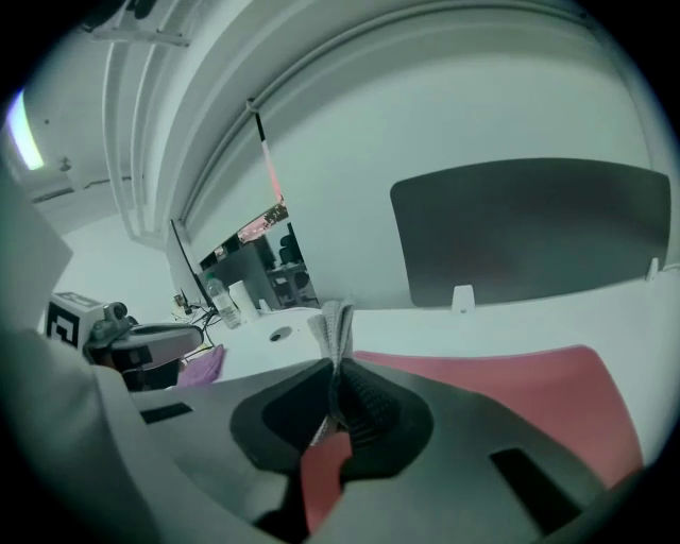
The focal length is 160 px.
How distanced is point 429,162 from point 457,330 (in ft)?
1.535

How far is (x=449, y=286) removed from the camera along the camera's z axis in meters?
0.254

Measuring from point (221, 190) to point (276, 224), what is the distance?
533mm

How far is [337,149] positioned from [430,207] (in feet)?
1.521

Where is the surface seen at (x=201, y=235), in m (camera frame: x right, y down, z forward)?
(-1.285, -0.386, 1.199)

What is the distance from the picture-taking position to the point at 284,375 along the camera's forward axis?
0.076 meters

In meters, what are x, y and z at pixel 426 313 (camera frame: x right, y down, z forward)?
(0.174, 0.075, 0.296)

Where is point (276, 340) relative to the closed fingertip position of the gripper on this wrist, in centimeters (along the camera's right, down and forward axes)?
(-15.0, 10.6, 26.4)

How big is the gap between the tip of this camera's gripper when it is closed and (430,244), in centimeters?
23.4

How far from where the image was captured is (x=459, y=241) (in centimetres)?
22.0

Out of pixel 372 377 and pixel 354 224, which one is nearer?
pixel 372 377

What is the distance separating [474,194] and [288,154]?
27.42 inches

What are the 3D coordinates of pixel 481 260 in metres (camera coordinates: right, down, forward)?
(0.232, -0.026, 0.213)

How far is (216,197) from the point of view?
2.951 feet

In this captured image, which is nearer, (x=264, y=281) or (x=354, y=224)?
(x=264, y=281)

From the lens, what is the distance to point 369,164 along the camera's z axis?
46.6 centimetres

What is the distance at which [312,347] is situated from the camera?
0.311 m

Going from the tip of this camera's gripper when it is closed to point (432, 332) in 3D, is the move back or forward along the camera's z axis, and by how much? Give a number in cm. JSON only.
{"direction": "forward", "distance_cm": 14.0}

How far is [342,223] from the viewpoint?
0.595m

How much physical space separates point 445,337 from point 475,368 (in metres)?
0.074

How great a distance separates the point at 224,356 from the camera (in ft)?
1.171

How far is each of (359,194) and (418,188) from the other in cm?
34.4

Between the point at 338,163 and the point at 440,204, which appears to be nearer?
the point at 440,204

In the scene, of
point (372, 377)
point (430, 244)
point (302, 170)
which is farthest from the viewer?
point (302, 170)

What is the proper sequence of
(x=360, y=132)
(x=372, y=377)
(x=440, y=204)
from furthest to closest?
(x=360, y=132)
(x=440, y=204)
(x=372, y=377)

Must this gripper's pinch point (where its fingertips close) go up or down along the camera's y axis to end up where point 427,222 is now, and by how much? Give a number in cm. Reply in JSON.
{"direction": "up", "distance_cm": 14.0}

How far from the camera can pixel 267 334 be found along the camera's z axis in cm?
41.6
